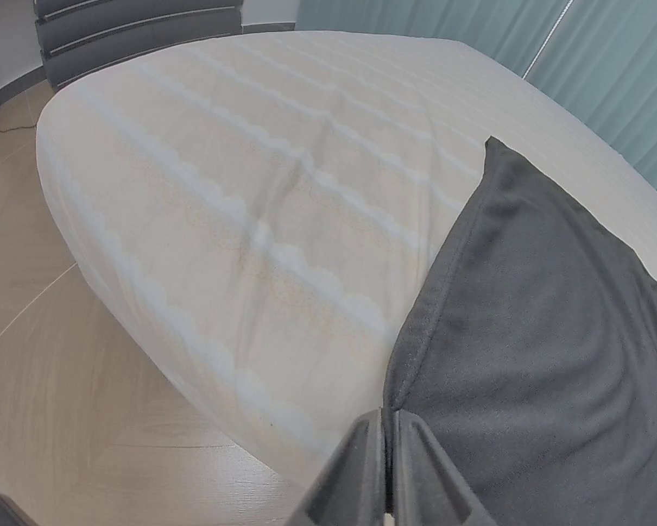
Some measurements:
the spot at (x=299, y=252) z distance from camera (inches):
7.4
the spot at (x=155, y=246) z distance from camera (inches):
6.9
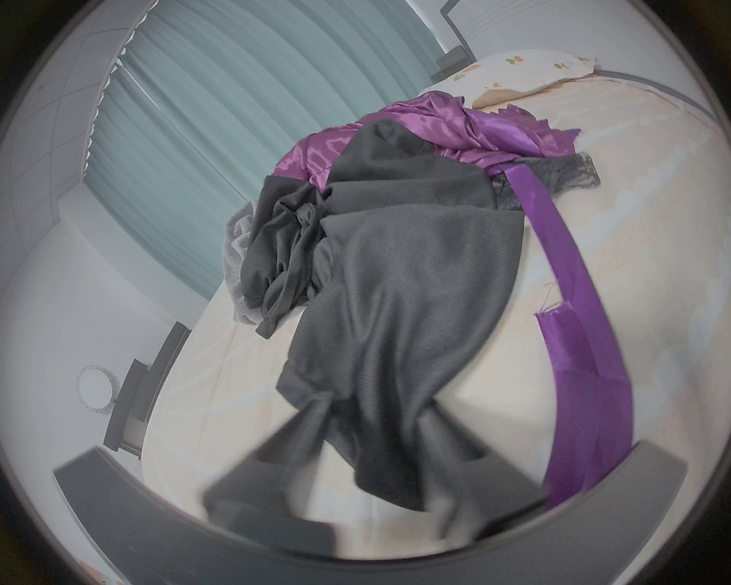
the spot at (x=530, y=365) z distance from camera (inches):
2.4
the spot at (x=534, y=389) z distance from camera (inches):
2.1
